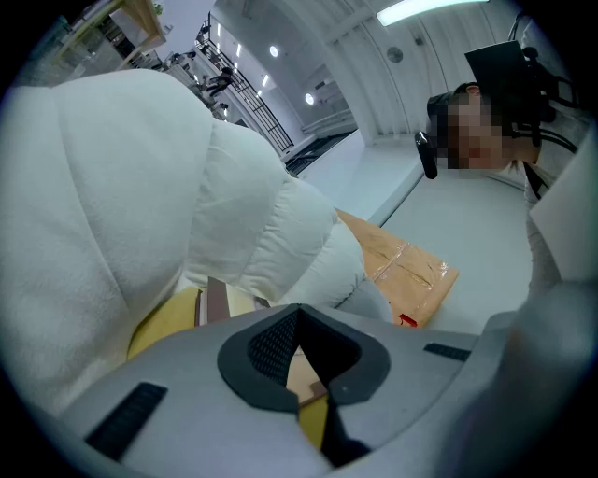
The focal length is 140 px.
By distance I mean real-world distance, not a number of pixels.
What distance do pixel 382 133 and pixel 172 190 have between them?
3042mm

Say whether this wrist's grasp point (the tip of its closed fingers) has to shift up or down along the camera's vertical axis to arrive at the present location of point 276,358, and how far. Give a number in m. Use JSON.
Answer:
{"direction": "down", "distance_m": 0.025}

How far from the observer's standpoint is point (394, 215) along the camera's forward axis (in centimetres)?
125.4

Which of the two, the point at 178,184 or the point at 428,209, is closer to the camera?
the point at 178,184

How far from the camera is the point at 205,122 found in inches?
5.62

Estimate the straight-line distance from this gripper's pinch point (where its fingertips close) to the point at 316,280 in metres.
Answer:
0.254

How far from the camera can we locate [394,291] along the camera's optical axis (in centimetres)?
70.9

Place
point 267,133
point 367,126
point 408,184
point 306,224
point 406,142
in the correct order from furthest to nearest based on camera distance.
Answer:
point 267,133 → point 367,126 → point 406,142 → point 408,184 → point 306,224

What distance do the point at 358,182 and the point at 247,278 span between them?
5.837 ft

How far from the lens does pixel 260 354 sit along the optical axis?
2.53 inches

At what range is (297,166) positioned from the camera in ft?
14.855

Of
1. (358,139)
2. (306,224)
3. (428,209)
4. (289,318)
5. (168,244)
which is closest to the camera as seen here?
(289,318)

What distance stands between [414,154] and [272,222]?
2.221 metres

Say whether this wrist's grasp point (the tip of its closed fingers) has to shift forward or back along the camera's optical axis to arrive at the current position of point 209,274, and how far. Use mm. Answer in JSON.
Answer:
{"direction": "forward", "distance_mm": 89}

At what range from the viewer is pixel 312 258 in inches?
14.37

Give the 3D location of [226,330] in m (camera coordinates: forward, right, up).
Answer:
(0.066, -0.041, -0.051)

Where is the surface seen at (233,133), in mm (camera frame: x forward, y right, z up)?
(190, -110, 177)

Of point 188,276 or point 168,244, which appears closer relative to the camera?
point 168,244

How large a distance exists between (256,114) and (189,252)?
293.54 inches

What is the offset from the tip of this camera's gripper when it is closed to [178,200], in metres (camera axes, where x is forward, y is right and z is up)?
(0.017, -0.142, 0.097)

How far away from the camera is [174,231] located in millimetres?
125

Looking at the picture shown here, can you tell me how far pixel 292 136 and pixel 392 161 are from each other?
593.4cm

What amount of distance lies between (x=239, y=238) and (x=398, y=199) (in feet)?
5.293

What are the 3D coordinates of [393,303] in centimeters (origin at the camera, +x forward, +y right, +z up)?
(67.2, 53.8, -37.2)

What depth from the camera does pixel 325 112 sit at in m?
4.504

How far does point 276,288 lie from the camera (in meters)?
0.315

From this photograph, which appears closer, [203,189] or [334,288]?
[203,189]
